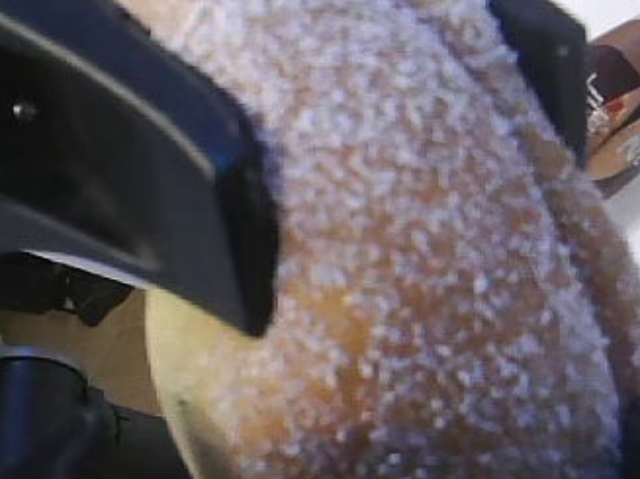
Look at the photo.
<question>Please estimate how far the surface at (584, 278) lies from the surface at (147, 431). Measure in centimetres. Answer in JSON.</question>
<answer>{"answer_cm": 48.5}</answer>
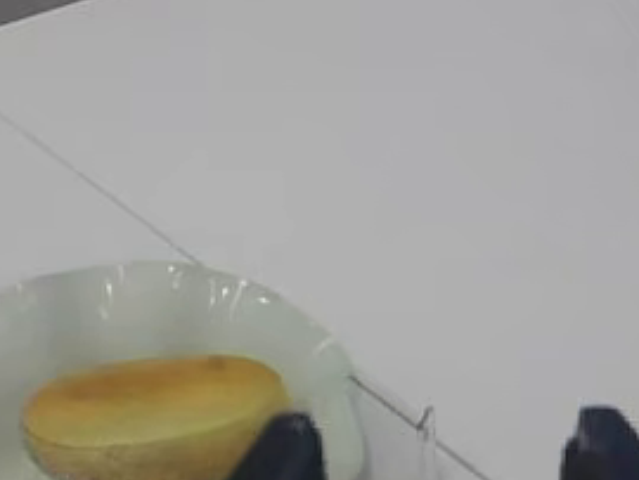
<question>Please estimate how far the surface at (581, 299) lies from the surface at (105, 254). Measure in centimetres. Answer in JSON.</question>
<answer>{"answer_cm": 29.5}</answer>
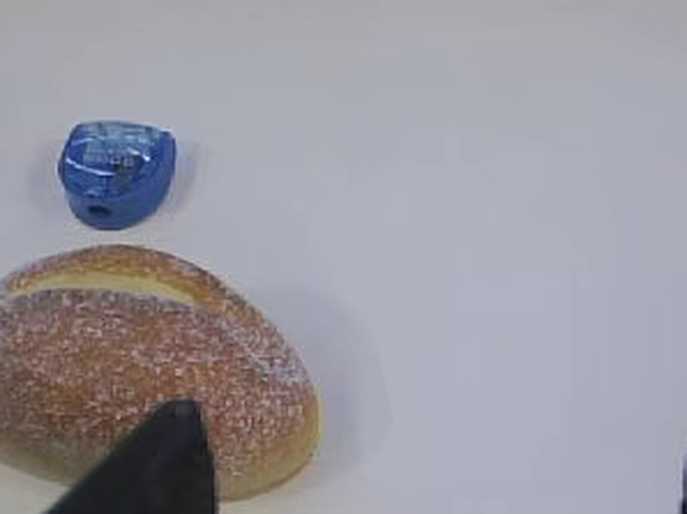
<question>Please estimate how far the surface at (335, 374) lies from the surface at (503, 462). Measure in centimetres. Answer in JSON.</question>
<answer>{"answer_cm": 6.2}</answer>
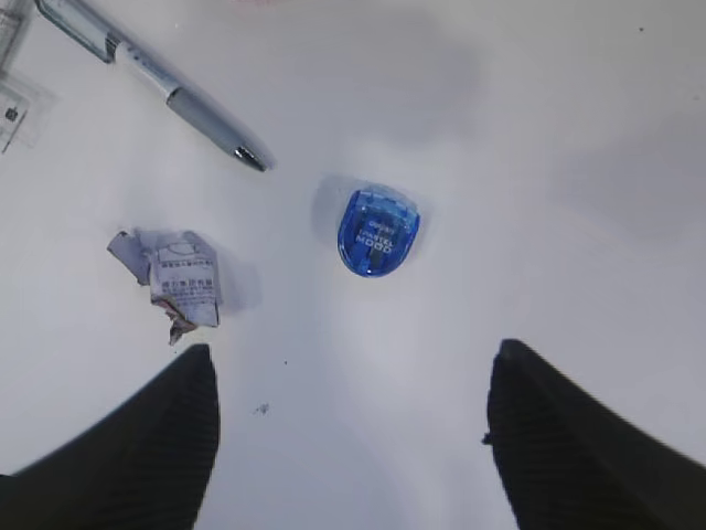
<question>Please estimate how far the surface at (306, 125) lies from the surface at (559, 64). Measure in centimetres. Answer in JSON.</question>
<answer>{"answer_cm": 12.7}</answer>
